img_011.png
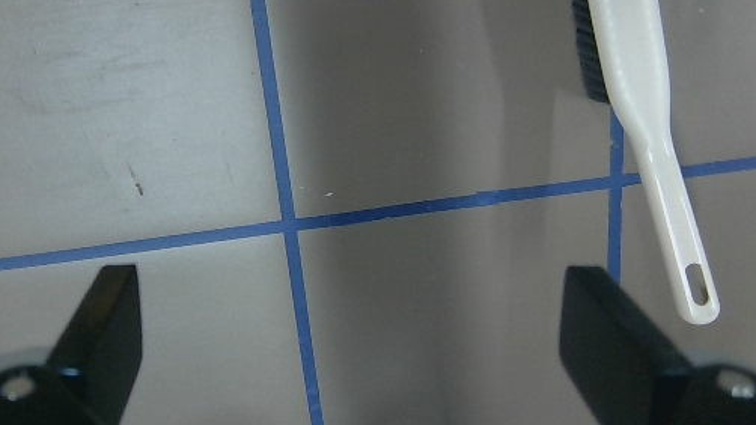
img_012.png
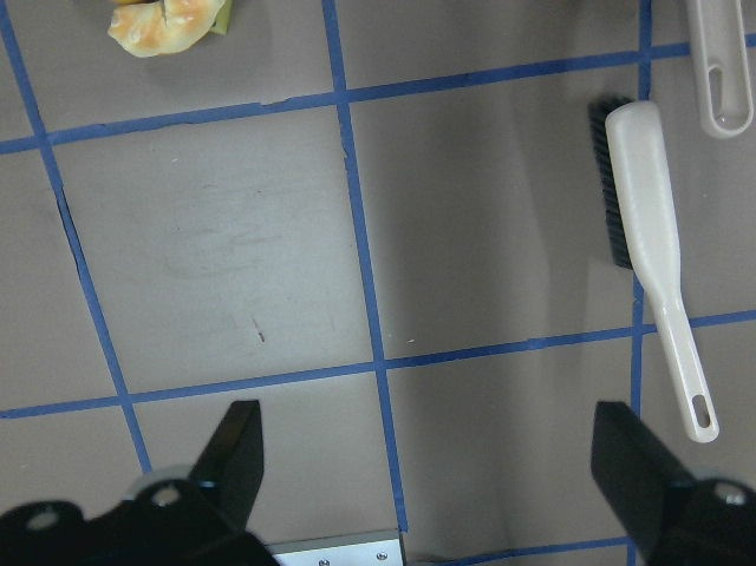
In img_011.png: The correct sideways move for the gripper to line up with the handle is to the right.
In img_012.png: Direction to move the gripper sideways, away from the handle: left.
